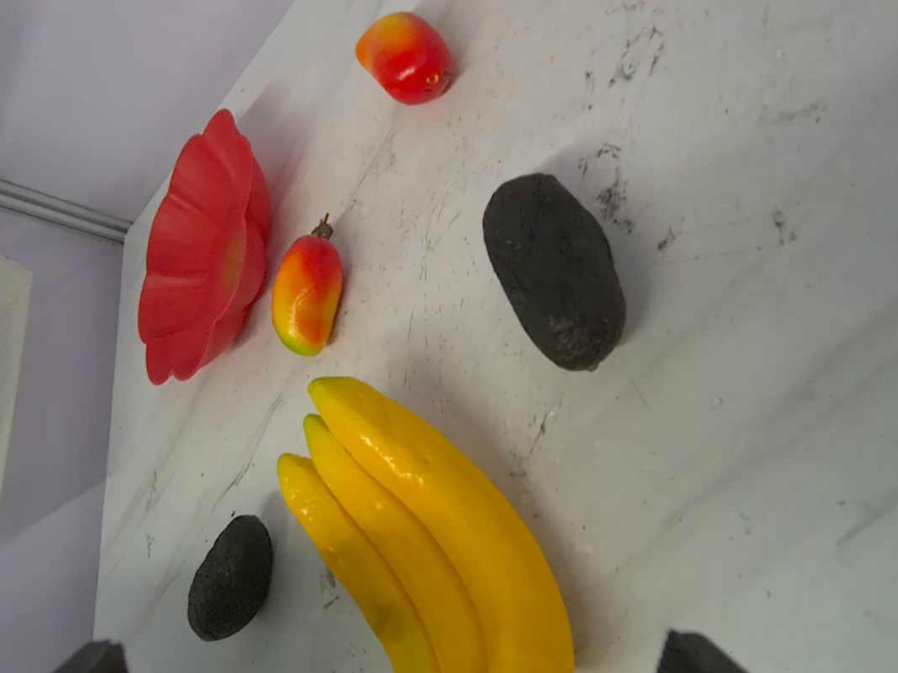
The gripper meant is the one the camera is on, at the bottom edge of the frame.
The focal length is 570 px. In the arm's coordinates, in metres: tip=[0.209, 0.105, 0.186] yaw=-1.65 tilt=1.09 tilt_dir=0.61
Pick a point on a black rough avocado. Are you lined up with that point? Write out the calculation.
Black rough avocado: pixel (237, 570)
Where the gripper would land if lowered straight down: (761, 585)
Gap right in the image: about -0.321 m
Gap up in the image: about -0.010 m, after correcting for the viewing angle (in raw pixels, the point is above the landing spot)
Image right, in the arm's axes = (cos(yaw), sin(yaw)) = (cos(-1.65), sin(-1.65)) = (-0.079, -0.997)
Image up, in the arm's axes = (-sin(yaw), cos(yaw)) = (0.997, -0.079)
Move = gap right * image right + gap up * image up = -0.321 * (-0.079, -0.997) + (-0.010) * (0.997, -0.079) = (0.015, 0.321) m
Target = tip + move = (0.209, 0.105) + (0.015, 0.321) = (0.224, 0.426) m
Distance to move = sqrt(0.015^2 + 0.321^2) = 0.321 m
Lined up (within 0.02 m)? 0.321 >= 0.02, so no
